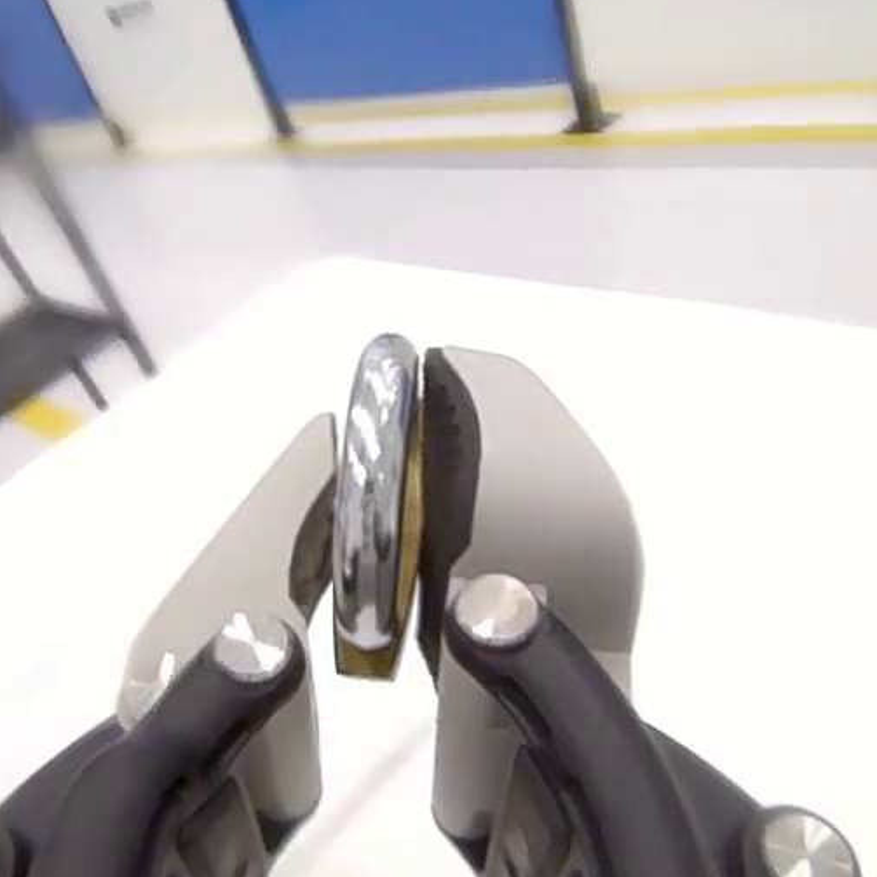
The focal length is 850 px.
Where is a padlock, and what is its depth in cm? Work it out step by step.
Location: (367, 523)
Edge pixels: (333, 503), (422, 507)
Size in the image = sqrt((422 - 333)^2 + (507 - 503)^2) = 89 px
Actual size ≈ 1.2 cm
Depth = focal length * actual size / size in the image = 850 * 1.2 / 89 = 11.5 cm
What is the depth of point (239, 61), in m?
3.26
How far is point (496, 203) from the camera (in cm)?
228.7
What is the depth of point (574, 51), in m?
2.43
